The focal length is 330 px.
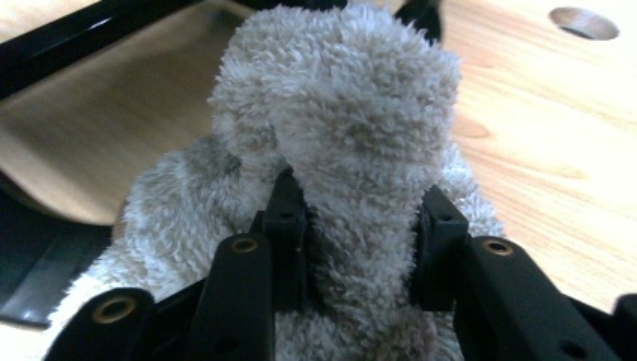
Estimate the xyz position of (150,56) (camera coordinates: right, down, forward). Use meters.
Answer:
(-0.109, -0.081, 0.212)

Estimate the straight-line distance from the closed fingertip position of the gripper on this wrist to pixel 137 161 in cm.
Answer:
11.2

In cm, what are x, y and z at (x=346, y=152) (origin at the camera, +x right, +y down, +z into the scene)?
(0.7, -0.7, 8.6)

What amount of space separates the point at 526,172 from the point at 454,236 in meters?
0.119

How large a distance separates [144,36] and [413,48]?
208 mm

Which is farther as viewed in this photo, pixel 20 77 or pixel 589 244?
pixel 20 77

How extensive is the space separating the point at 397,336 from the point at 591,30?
29.8 centimetres

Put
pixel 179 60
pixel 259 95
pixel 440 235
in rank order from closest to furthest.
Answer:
1. pixel 440 235
2. pixel 259 95
3. pixel 179 60

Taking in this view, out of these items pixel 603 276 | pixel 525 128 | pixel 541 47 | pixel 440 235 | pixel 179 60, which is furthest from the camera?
pixel 541 47

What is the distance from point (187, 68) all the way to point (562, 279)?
22.7 centimetres

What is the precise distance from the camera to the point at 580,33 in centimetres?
24.7

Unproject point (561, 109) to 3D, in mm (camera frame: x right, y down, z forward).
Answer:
(147, -43, 197)

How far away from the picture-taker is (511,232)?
0.481 feet

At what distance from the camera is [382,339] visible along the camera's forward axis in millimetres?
81

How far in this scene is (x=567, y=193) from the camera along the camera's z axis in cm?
16.0

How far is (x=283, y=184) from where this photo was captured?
0.306 ft

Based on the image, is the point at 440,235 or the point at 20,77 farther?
the point at 20,77

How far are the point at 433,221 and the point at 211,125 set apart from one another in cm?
13.8

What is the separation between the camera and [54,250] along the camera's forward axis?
0.134 meters

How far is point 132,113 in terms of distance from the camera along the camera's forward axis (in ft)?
0.597

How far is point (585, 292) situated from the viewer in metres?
0.132

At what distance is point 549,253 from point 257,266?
0.137 metres

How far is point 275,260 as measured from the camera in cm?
7.8

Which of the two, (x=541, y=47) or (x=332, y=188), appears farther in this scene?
(x=541, y=47)

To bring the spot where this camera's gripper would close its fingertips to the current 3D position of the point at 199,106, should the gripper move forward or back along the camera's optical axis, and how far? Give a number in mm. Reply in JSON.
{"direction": "forward", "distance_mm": 74}

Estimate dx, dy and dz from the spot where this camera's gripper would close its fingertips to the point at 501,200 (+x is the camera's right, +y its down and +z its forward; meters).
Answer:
(0.079, 0.003, 0.044)

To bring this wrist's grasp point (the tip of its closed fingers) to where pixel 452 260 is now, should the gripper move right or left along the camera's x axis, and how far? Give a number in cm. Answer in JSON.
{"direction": "right", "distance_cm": 2.4}
